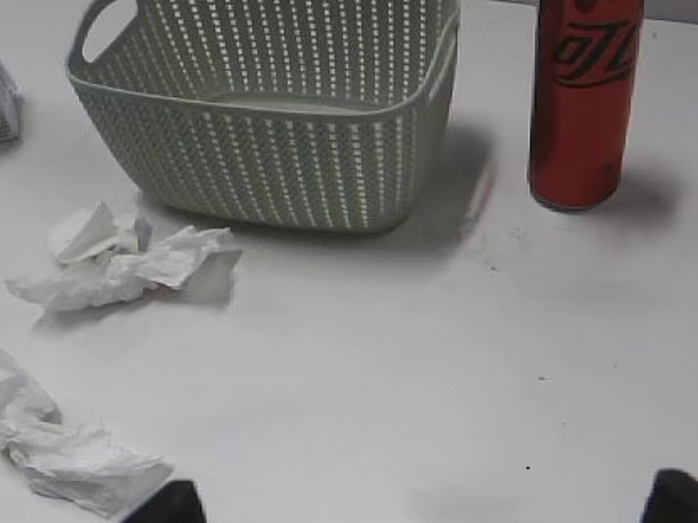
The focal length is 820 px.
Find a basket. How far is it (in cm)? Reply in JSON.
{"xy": [271, 111], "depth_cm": 38.8}
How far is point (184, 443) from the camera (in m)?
0.395
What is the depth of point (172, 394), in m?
0.416
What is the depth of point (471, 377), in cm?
40.8
